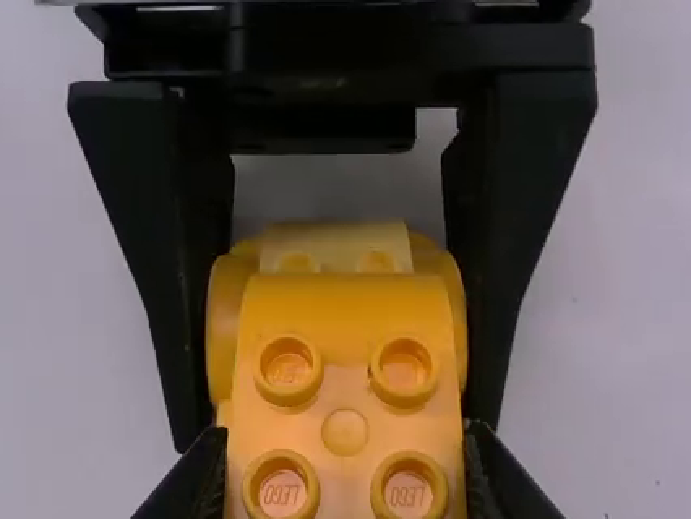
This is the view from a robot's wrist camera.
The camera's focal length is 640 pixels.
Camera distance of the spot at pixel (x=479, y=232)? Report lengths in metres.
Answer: 0.123 metres
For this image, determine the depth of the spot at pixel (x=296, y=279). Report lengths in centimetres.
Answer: 10.2 centimetres
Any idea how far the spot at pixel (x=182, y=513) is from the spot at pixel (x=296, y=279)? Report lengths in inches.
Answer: 1.7 inches
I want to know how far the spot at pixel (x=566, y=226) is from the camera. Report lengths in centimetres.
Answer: 18.7 centimetres
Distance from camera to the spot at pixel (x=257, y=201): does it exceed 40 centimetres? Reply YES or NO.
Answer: NO
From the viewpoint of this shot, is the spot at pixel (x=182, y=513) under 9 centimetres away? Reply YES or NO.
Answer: YES
